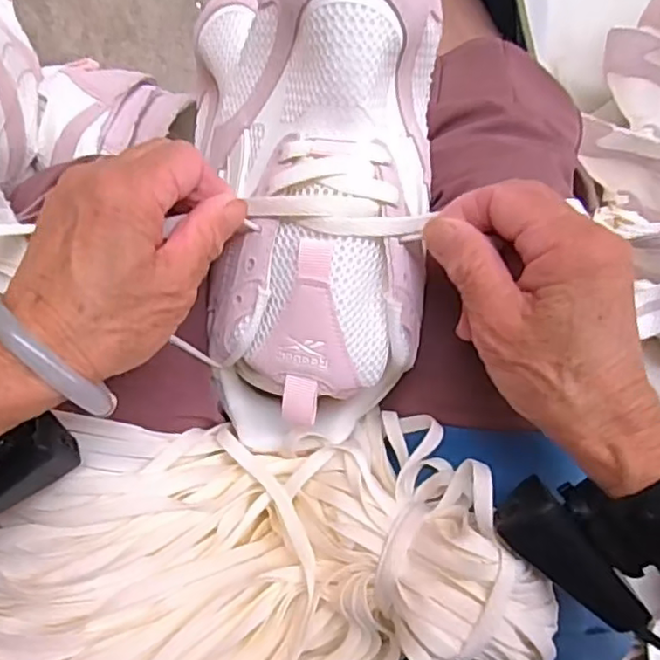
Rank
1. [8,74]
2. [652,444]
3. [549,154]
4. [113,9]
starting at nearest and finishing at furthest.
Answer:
1. [652,444]
2. [549,154]
3. [8,74]
4. [113,9]

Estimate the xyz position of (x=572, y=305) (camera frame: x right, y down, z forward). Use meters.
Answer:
(0.089, -0.008, 0.238)

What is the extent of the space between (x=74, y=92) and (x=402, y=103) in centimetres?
31.6

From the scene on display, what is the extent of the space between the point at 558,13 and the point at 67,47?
52.6cm

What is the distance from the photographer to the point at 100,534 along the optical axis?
0.293m

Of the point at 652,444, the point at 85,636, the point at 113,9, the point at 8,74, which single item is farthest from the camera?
the point at 113,9

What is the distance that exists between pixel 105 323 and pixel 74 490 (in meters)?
0.110

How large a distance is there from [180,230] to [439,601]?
19.9 cm

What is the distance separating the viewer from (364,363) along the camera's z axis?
29.2 centimetres

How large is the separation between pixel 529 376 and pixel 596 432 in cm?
3.2

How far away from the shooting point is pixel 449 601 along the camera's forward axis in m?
0.281

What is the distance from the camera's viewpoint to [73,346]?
0.225 m

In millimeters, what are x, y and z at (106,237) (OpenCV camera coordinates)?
(-82, -34, 229)

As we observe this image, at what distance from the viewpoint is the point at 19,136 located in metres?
0.487

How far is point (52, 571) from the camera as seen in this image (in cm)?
27.7

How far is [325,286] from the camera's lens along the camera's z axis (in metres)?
0.281

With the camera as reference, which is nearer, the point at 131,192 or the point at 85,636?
the point at 131,192

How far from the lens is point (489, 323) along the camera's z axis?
10.05 inches

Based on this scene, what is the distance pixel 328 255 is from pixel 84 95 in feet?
1.059

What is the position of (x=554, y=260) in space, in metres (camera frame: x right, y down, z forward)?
(0.084, -0.026, 0.242)

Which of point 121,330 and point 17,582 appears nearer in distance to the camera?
point 121,330

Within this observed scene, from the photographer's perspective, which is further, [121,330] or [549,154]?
[549,154]

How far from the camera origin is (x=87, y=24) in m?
0.669
